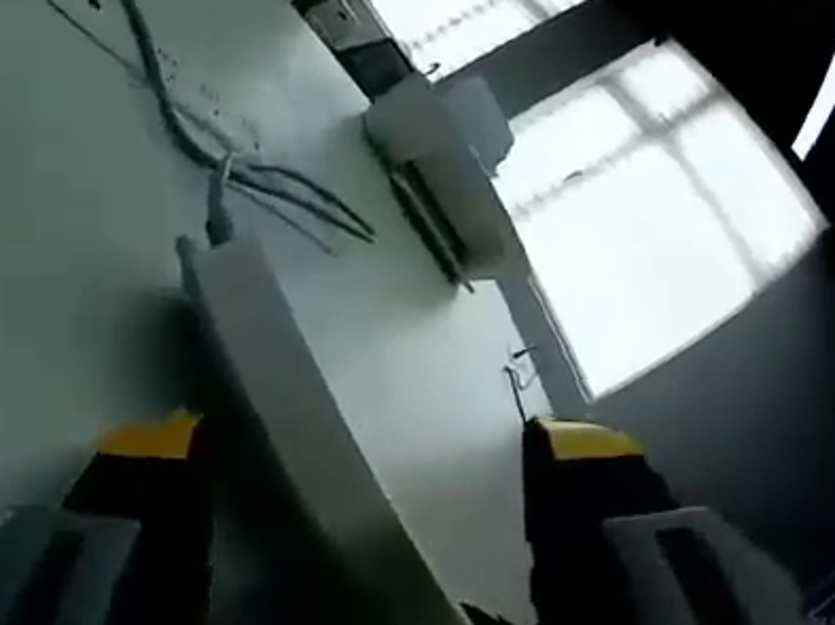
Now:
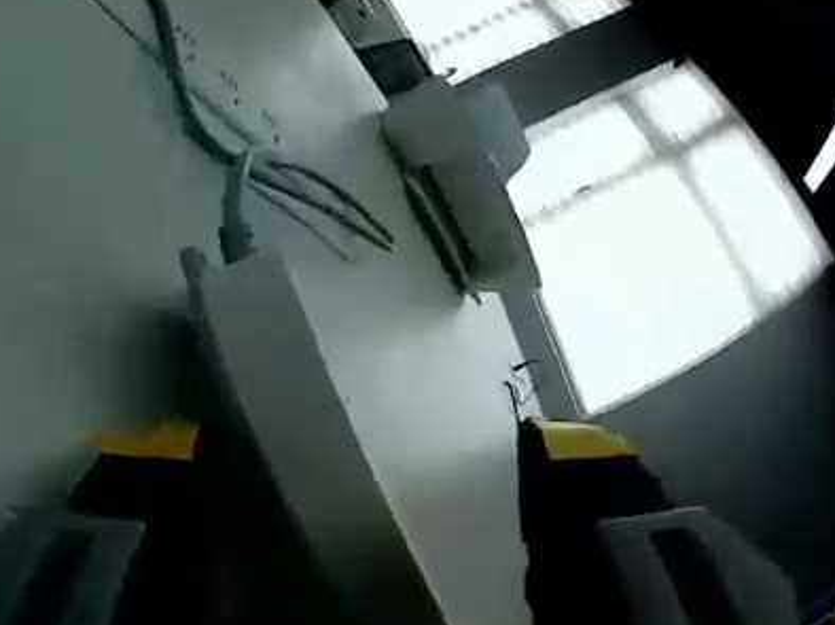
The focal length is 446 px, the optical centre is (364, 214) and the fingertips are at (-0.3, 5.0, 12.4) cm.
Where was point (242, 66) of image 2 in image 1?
[222, 80]
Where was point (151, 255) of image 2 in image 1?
[145, 251]
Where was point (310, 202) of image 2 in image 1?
[292, 200]
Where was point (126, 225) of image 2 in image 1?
[125, 225]
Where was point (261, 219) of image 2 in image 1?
[246, 217]
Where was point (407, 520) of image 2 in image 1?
[411, 518]
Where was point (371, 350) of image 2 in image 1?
[365, 343]
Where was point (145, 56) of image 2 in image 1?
[133, 79]
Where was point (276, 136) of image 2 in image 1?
[256, 143]
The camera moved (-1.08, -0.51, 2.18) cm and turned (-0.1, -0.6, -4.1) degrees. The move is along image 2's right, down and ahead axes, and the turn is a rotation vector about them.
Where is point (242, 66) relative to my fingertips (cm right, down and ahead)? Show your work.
In image 1: (222, 80)
Lens distortion: small
With the camera's turn undone = (222, 80) rotated by (0.1, 0.6, 4.1) degrees = (237, 70)
Disparity in x = 237 - 242 = -5 px, too small to triangulate
Estimated depth ≈ 29.1 cm
Right of the camera ≈ -8.5 cm
Down from the camera ≈ -10.3 cm
Offset = (right, down, depth) - fingertips = (-8.5, -10.3, 29.1) - (-0.3, 5.0, 12.4) = (-8.2, -15.3, 16.7) cm
If I closed now, would that point be between the fingertips? no
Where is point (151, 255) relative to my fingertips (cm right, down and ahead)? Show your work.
In image 1: (145, 251)
Lens distortion: too large to triangulate
Estimated depth ≈ 14.0 cm
Right of the camera ≈ -7.3 cm
Down from the camera ≈ 1.4 cm
Offset = (right, down, depth) - fingertips = (-7.3, 1.4, 14.0) - (-0.3, 5.0, 12.4) = (-7.0, -3.6, 1.6) cm
If I closed now, would that point be between the fingertips? no
